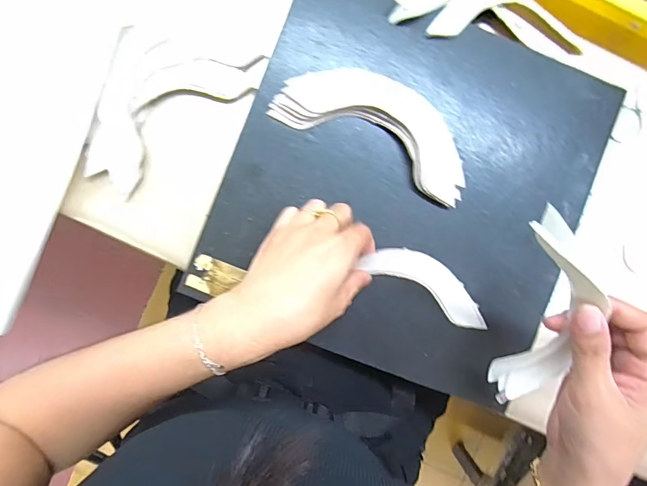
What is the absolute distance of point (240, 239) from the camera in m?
0.346

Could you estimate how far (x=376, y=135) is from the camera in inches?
13.43

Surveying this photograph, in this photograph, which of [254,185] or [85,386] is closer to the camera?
[85,386]

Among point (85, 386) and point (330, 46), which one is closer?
point (85, 386)

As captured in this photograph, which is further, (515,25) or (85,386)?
(515,25)

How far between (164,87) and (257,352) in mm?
245

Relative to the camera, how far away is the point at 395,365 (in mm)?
358

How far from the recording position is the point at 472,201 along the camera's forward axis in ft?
1.148

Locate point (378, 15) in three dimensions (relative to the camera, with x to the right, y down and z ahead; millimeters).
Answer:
(46, -189, 337)

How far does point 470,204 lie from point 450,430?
0.984m

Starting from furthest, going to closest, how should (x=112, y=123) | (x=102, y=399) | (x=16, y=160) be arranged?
(x=16, y=160)
(x=112, y=123)
(x=102, y=399)

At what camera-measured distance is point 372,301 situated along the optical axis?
35.6 centimetres

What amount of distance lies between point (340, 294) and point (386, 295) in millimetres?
78

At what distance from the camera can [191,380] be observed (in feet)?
0.879

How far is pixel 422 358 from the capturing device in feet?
1.174

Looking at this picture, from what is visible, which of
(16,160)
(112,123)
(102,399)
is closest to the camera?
(102,399)

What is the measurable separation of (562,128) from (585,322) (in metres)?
0.187

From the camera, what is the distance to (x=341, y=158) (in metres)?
0.343

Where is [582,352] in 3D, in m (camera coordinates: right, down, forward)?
(0.163, 0.069, 0.256)

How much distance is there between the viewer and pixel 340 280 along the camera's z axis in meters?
0.282

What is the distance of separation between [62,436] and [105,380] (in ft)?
0.142

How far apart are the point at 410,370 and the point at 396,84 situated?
245 millimetres

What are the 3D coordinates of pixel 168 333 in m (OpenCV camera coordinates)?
(-0.103, 0.060, 0.266)
